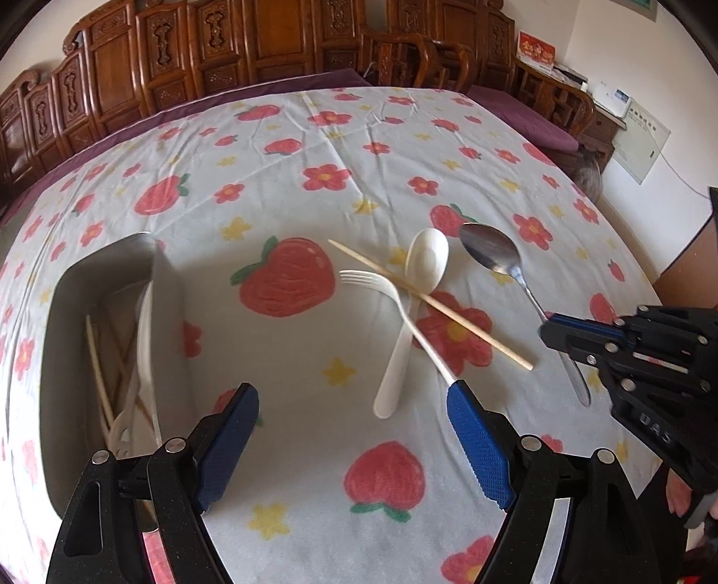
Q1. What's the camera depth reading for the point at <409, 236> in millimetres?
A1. 261

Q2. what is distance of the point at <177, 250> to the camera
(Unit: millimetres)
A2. 237

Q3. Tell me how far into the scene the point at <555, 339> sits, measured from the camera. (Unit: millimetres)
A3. 141

